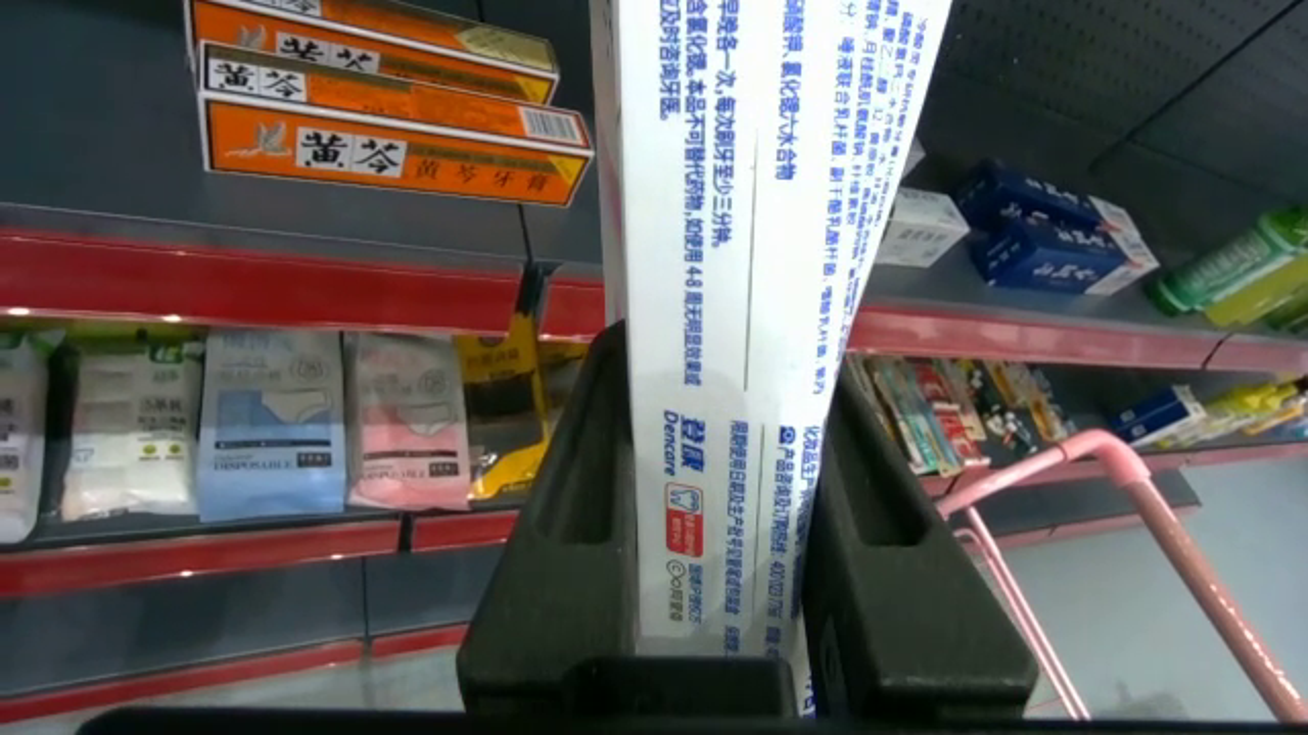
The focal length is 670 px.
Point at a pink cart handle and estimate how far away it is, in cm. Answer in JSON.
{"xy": [1233, 629], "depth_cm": 61.9}
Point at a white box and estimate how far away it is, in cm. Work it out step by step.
Pixel: (928, 225)
Endpoints: (914, 265), (938, 194)
Apparent size = sqrt((938 - 914)^2 + (265 - 194)^2) = 75 px
Real size ≈ 5.9 cm
Distance = focal length * real size / apparent size = 670 * 5.9 / 75 = 52.7 cm
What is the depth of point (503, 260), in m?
0.369
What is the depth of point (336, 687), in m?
0.978
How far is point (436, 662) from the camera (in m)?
1.043
